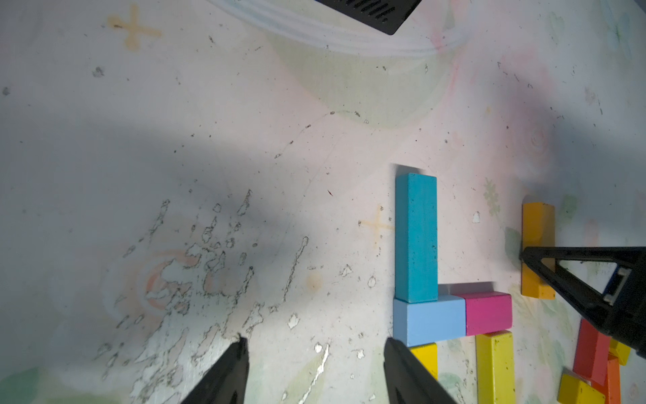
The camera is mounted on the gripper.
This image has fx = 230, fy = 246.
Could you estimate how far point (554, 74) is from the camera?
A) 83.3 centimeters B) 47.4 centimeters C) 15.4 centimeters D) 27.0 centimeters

D)

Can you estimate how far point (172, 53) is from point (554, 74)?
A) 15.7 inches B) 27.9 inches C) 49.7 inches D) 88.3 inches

A)

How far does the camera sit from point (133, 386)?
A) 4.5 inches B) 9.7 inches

A)

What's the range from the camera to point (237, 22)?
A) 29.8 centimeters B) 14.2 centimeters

B)

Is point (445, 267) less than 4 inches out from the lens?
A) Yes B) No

B)

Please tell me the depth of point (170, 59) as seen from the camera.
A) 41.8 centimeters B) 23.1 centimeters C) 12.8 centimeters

C)

